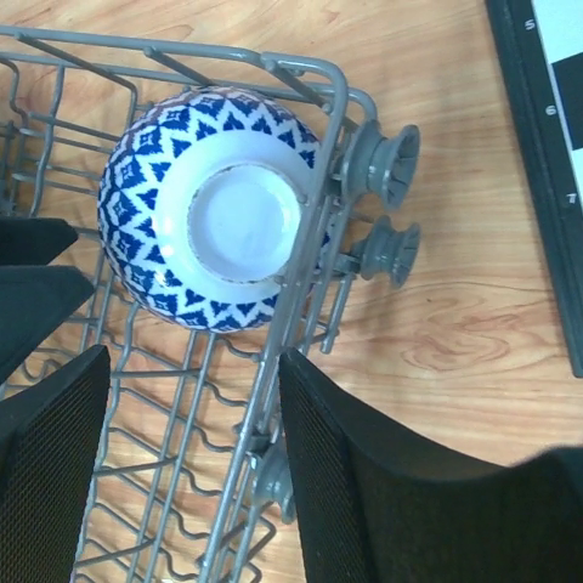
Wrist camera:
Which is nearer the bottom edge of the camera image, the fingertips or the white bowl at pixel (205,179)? the fingertips
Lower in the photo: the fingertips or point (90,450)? point (90,450)
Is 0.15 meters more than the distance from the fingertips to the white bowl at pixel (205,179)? yes
